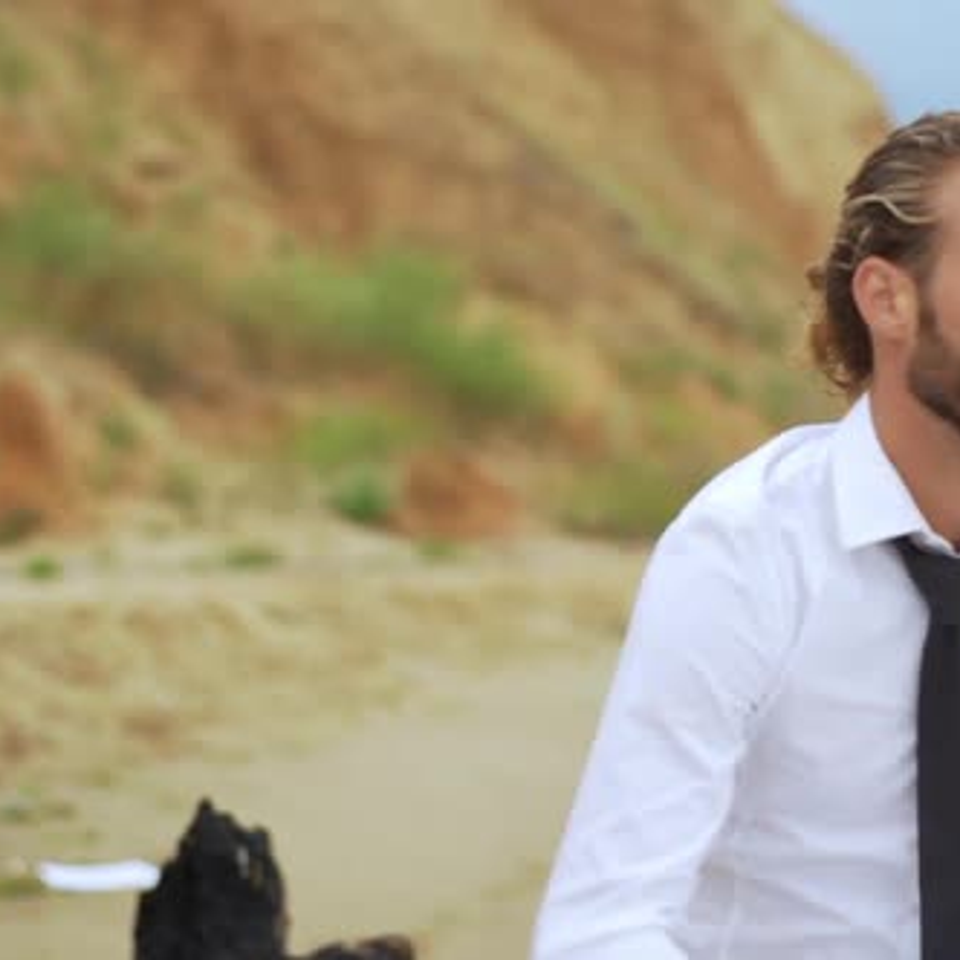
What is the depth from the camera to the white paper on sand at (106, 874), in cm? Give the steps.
Opposite edges: (37, 878), (161, 875)
Actual span parallel to the image plane ≈ 31.9 cm
Span in the image = √((161 - 37)² + (878 - 875)²) = 124 px
Focal length ≈ 1920 px
Distance from the camera = focal length × actual span / span in the image = 1920 × 31.9 / 124 = 493.9 cm
